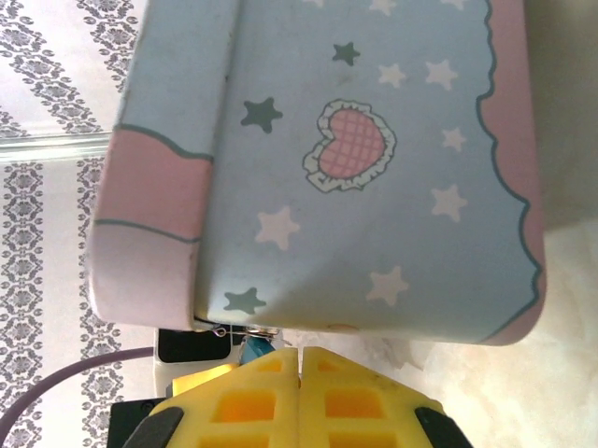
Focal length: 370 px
**Which is farther from the spot the photo was taken from, the padlock at (x=250, y=347) or point (x=55, y=67)?
[A] the padlock at (x=250, y=347) [B] point (x=55, y=67)**
B

**Please tell me whether point (x=568, y=235) or point (x=475, y=391) is farther from the camera.
[A] point (x=568, y=235) [B] point (x=475, y=391)**
B

**How far from the camera would you say point (x=509, y=299) is?
[A] 6.8 cm [B] 10.2 cm**
A

**Depth estimate for point (x=116, y=230), please.
[A] 6.3 cm [B] 11.1 cm**
A

**Range to point (x=420, y=31)?
[A] 32.5 cm [B] 15.6 cm [C] 67.6 cm [D] 7.5 cm**
D

**Depth to point (x=274, y=28), please.
[A] 7.2 cm [B] 12.1 cm**
A

